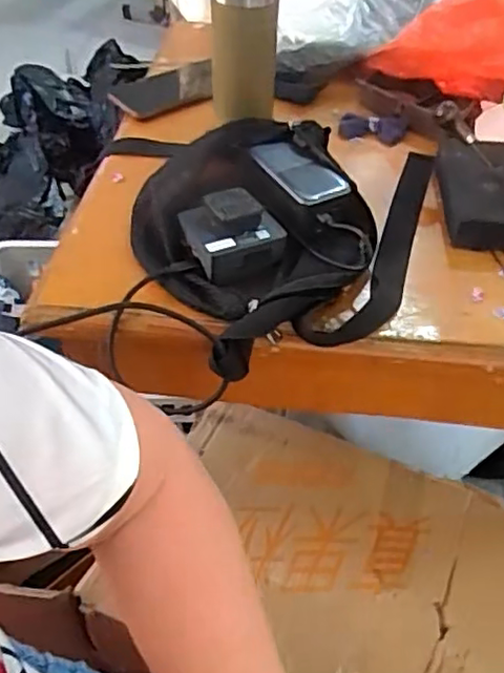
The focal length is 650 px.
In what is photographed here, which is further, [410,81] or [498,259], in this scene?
[410,81]

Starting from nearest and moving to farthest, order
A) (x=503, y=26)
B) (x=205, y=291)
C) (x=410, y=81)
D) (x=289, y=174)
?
1. (x=205, y=291)
2. (x=289, y=174)
3. (x=503, y=26)
4. (x=410, y=81)

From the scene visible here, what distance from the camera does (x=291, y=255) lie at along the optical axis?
0.58m

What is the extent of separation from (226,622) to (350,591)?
1.199ft

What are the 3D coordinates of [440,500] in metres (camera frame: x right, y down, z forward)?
(0.221, 0.193, 0.737)

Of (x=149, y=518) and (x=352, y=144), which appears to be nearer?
(x=149, y=518)

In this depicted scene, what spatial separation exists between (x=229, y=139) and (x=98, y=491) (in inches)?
17.08

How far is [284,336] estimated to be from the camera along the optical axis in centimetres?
53.6

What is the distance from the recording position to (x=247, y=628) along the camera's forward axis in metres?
0.33

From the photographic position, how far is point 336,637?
63.0 cm

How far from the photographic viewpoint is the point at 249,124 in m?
0.64

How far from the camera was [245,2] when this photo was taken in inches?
25.68

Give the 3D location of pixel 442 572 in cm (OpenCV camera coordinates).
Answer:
(20.4, 25.3, 66.7)

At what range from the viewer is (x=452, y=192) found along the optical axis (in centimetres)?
62.5

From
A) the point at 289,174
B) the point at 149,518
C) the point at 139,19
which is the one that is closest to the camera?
the point at 149,518

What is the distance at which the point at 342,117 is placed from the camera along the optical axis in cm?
77.5

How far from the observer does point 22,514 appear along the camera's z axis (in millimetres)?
272

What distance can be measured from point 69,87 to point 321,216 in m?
1.38

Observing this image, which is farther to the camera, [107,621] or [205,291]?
[107,621]

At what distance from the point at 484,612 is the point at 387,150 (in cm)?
50.9

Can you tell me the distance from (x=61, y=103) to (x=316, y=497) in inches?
53.90

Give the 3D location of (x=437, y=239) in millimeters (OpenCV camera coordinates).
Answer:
(179, -91, 627)

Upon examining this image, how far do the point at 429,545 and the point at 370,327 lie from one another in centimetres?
30.3
